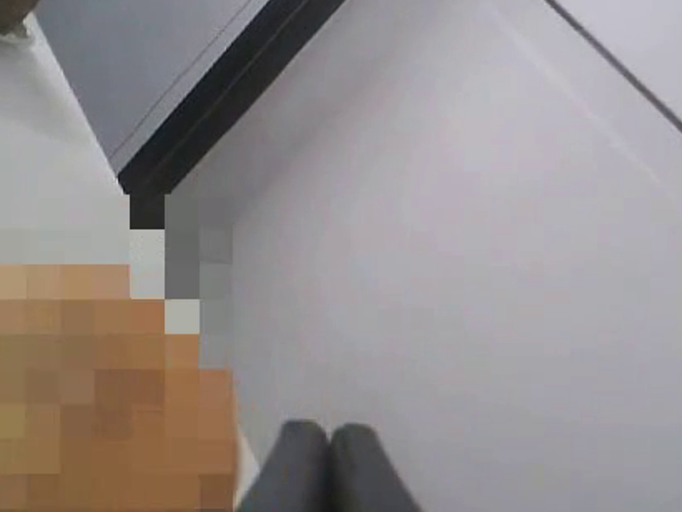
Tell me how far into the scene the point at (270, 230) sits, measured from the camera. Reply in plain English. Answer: The estimated depth of the point at (270, 230) from the camera is 123.3 centimeters.
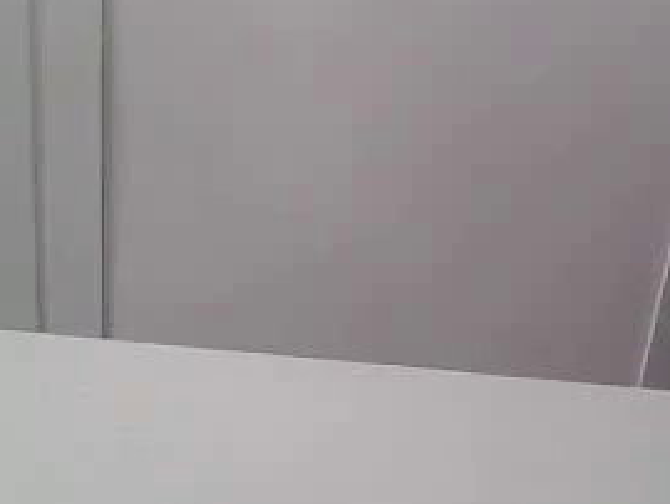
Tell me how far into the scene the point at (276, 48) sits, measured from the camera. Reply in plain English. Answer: The estimated depth of the point at (276, 48) from the camera is 94.9 centimeters.
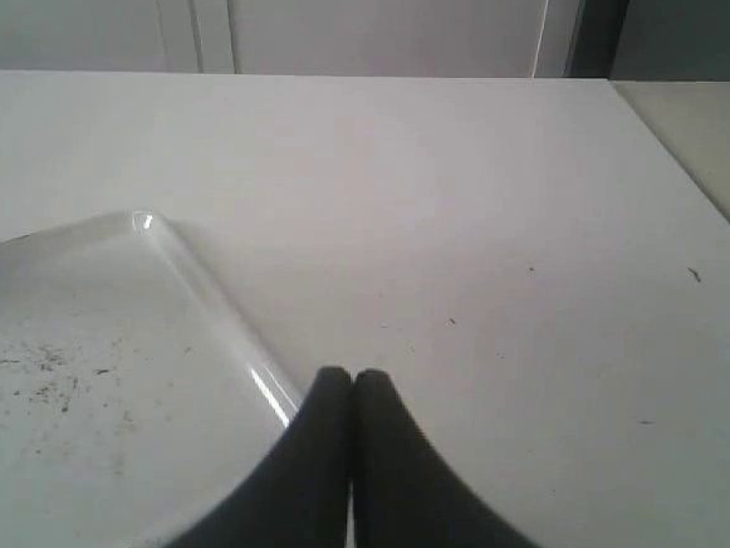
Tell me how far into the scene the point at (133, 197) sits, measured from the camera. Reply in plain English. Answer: The estimated depth of the point at (133, 197) from the camera is 47.3 centimeters.
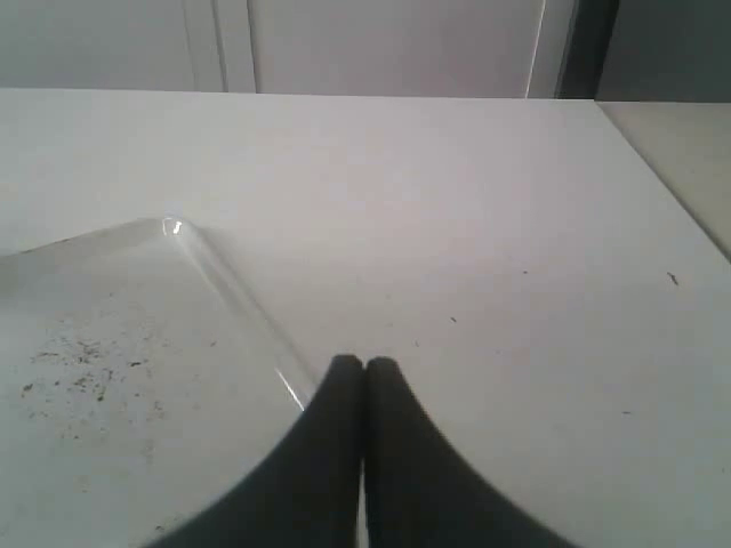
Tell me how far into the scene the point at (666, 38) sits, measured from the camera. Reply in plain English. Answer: The estimated depth of the point at (666, 38) from the camera is 85.5 centimeters.
